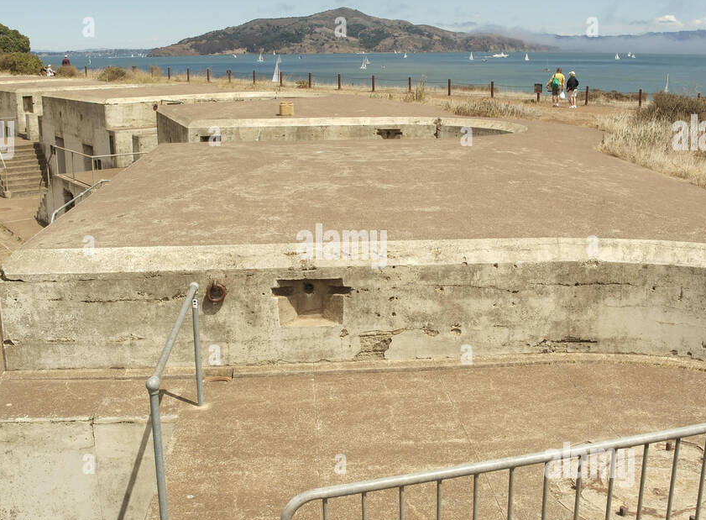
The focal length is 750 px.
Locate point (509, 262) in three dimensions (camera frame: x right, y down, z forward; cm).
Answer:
(133, 2, 643)

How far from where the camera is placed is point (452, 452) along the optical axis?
5.08 m

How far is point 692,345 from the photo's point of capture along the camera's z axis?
655 centimetres

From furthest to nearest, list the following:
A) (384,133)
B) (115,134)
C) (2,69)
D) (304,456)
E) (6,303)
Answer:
1. (2,69)
2. (115,134)
3. (384,133)
4. (6,303)
5. (304,456)

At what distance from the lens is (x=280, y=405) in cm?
574

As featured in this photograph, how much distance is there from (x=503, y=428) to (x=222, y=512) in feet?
6.94

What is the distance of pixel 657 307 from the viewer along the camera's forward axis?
259 inches

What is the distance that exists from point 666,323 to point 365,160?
5.54 meters

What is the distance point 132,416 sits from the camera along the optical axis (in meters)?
5.30

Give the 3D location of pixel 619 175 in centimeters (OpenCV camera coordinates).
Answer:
(367, -115, 1049)

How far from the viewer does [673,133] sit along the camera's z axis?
47.8ft

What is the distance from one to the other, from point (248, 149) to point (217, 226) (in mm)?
5512

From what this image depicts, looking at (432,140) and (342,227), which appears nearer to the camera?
(342,227)

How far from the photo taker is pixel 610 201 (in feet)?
28.0

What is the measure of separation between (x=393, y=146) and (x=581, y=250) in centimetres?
635

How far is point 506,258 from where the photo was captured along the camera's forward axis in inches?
254

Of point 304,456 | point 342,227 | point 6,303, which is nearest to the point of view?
point 304,456

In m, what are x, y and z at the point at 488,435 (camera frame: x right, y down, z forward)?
(0.95, 1.24, 5.28)

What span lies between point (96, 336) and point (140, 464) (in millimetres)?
1330

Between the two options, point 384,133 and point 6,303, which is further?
point 384,133

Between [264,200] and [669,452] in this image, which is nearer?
[669,452]

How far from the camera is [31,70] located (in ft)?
168

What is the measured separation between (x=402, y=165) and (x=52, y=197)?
13.4m
